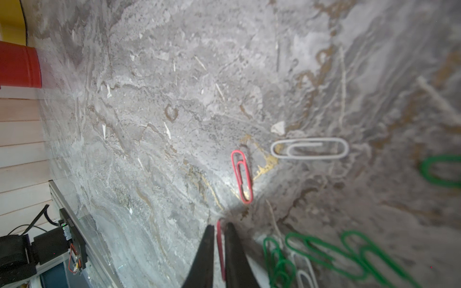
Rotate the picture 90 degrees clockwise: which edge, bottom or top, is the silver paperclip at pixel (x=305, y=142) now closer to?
bottom

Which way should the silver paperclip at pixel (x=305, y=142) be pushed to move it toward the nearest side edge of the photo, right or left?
right

